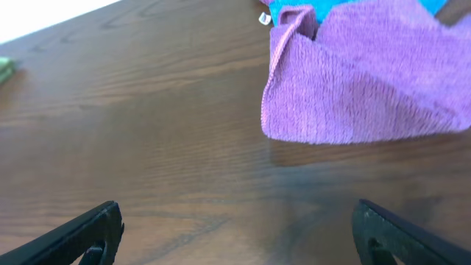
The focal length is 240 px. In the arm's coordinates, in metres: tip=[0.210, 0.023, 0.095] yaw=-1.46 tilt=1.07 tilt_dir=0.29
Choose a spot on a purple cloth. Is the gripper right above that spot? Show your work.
Purple cloth: at (369, 84)
Spot straight below the gripper: (277, 256)
Offset right in the picture ≈ 0.087 m
Offset up in the picture ≈ 0.105 m
Picture right, in the arm's axes = (cos(yaw), sin(yaw)) = (cos(-1.46), sin(-1.46)) = (0.111, -0.994)
Picture up, in the arm's axes = (-sin(yaw), cos(yaw)) = (0.994, 0.111)
Move = offset right × picture right + offset up × picture up = 0.087 × (0.111, -0.994) + 0.105 × (0.994, 0.111) = (0.114, -0.075) m
Target = tip + move = (0.210, 0.023) + (0.114, -0.075) = (0.324, -0.052) m
Length of the move = √(0.114² + (-0.075)²) = 0.136 m
Lined up (within 0.02 m)? 0.136 ≥ 0.02, so no
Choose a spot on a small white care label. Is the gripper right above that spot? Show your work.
Small white care label: at (266, 18)
Spot straight below the gripper: (277, 256)
Offset right in the picture ≈ 0.015 m, after correcting for the viewing angle (in raw pixels, the point is left of the landing spot)
Offset up in the picture ≈ 0.305 m
Picture right, in the arm's axes = (cos(yaw), sin(yaw)) = (cos(-1.46), sin(-1.46)) = (0.111, -0.994)
Picture up, in the arm's axes = (-sin(yaw), cos(yaw)) = (0.994, 0.111)
Move = offset right × picture right + offset up × picture up = 0.015 × (0.111, -0.994) + 0.305 × (0.994, 0.111) = (0.305, 0.019) m
Target = tip + move = (0.210, 0.023) + (0.305, 0.019) = (0.515, 0.042) m
Length of the move = √(0.305² + 0.019²) = 0.306 m
Lined up (within 0.02 m)? 0.306 ≥ 0.02, so no
